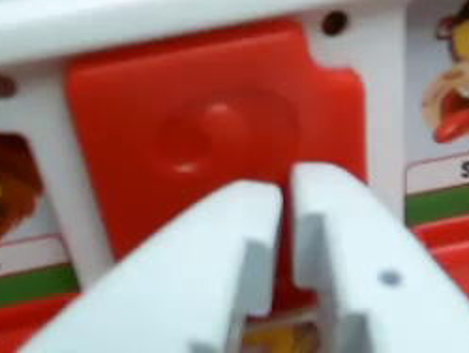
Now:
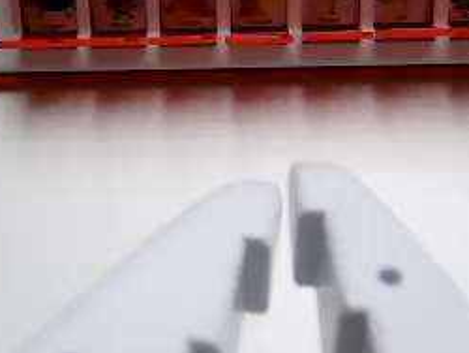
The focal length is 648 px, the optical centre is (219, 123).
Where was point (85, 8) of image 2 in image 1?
out of view
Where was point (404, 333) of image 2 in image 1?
on the gripper
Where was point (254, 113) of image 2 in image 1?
out of view
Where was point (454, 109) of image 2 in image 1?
out of view
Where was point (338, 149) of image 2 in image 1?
out of view
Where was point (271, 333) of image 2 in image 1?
out of view
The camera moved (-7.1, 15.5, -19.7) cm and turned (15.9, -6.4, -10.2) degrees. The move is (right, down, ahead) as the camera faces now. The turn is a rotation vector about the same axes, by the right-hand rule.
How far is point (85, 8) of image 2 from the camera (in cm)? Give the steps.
In image 1: out of view, so can't triangulate
Depth: about 28.5 cm
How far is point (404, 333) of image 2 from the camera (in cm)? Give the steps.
In image 1: it moves with the camera, so can't triangulate
Depth: about 6.9 cm
